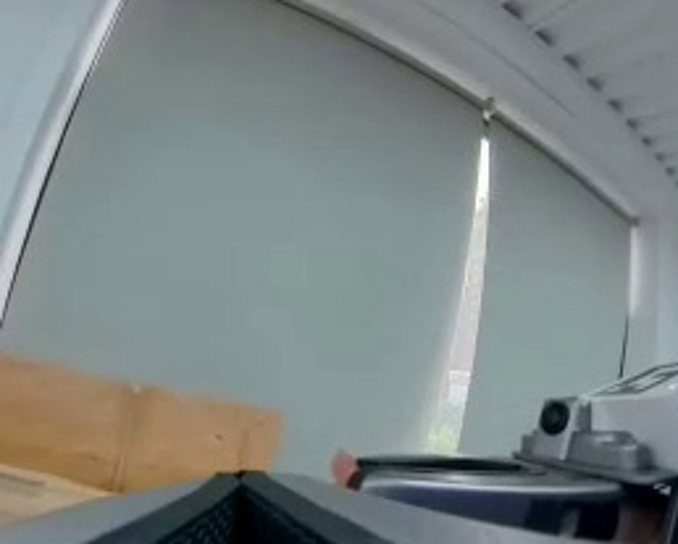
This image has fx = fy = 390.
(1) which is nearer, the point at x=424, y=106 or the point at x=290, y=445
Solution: the point at x=290, y=445
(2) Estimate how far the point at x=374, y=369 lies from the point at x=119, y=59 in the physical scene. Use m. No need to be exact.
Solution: 1.5 m
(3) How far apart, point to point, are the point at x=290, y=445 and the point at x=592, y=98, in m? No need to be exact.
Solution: 2.6 m
